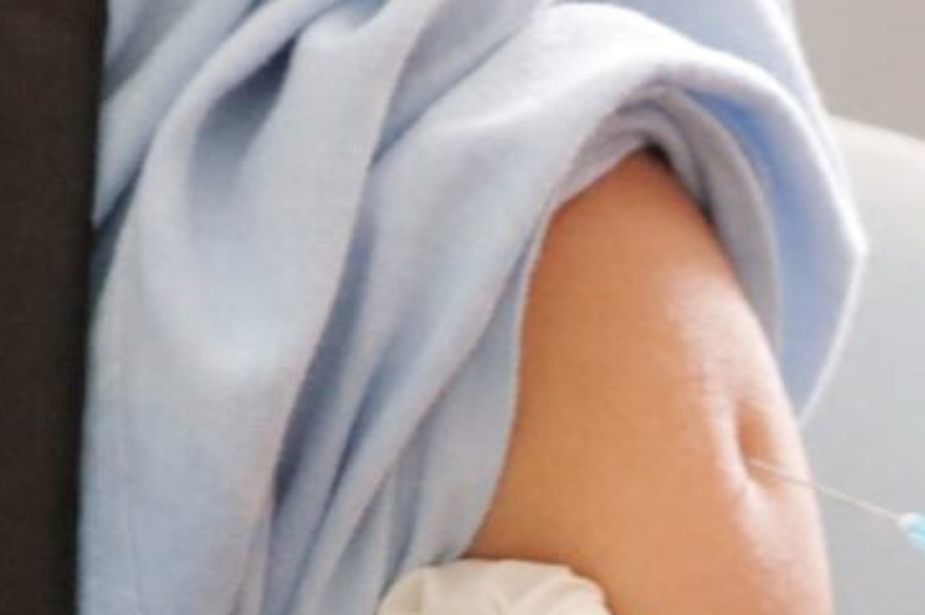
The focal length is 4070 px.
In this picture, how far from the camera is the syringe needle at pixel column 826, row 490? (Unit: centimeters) 60.2 cm
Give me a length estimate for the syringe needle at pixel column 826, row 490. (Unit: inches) 0.9 in
